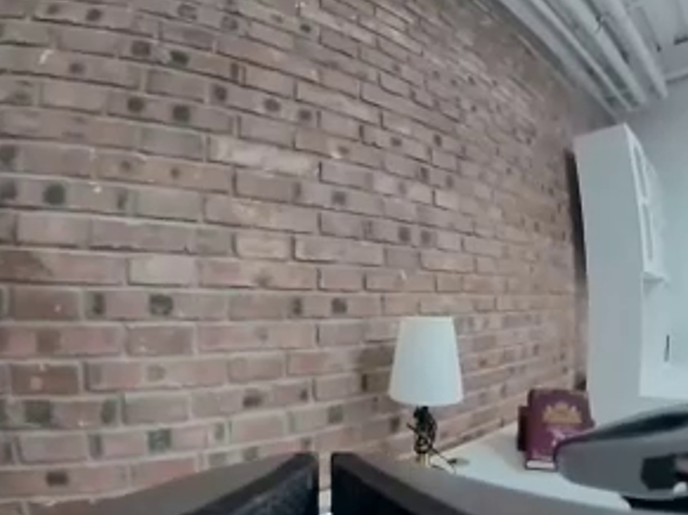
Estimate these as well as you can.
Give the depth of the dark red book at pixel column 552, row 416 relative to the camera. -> The depth is 76.5 cm.
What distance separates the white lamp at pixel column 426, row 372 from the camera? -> Depth: 67.8 cm.
